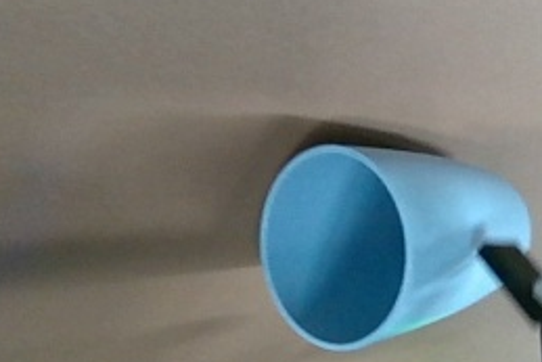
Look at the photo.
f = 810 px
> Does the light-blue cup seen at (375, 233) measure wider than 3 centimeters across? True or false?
True.
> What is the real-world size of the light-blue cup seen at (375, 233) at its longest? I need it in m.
About 0.117 meters.
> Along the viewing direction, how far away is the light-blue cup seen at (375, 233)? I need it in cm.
About 36.3 centimeters.
